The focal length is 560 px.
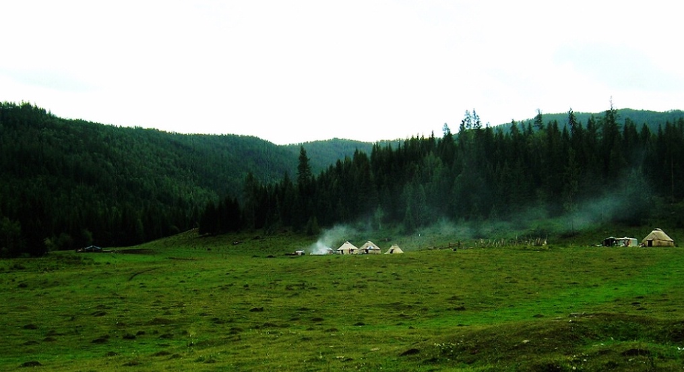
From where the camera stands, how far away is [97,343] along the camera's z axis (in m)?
32.6

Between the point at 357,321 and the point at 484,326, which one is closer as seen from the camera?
the point at 484,326

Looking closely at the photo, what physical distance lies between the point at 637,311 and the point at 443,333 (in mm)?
13069

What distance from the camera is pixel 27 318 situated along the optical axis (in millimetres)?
39562

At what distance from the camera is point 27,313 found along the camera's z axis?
41.9 metres

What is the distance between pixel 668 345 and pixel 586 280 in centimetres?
3721

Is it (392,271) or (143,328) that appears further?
(392,271)

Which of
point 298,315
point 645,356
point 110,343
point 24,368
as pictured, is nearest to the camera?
point 645,356

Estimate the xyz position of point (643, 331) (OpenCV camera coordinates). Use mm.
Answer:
(10908, 5259, 20438)

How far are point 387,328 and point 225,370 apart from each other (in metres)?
12.7

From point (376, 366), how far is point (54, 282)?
50804mm

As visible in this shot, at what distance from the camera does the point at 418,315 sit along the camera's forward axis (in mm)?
38688

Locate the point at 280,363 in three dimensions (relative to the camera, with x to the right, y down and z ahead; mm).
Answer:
(-2633, 7541, 23969)

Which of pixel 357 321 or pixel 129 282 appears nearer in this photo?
pixel 357 321

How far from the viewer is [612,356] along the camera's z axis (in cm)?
1717

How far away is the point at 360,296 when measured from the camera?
4784 cm

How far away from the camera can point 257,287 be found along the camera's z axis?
5431 cm

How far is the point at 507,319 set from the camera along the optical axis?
34438 mm

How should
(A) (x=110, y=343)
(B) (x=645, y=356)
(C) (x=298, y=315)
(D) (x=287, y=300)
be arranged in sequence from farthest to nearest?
1. (D) (x=287, y=300)
2. (C) (x=298, y=315)
3. (A) (x=110, y=343)
4. (B) (x=645, y=356)

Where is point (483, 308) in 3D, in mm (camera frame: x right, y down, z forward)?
(10327, 8926, 41188)

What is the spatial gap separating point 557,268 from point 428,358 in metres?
44.8

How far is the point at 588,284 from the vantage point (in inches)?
1998

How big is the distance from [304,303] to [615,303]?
74.2ft
